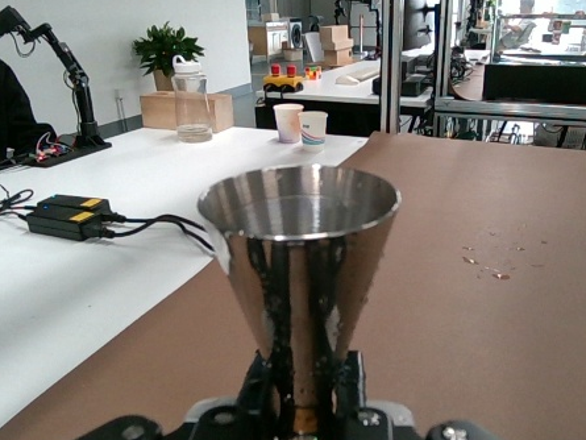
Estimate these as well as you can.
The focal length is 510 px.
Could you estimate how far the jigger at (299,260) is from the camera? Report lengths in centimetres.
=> 11 centimetres
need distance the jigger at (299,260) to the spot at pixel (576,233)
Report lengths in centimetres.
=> 73 centimetres
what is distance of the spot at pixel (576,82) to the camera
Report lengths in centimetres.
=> 158 centimetres
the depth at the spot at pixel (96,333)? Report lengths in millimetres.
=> 560 millimetres
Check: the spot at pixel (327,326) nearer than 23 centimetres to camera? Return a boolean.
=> True
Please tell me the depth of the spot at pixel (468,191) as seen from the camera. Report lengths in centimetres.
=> 89 centimetres
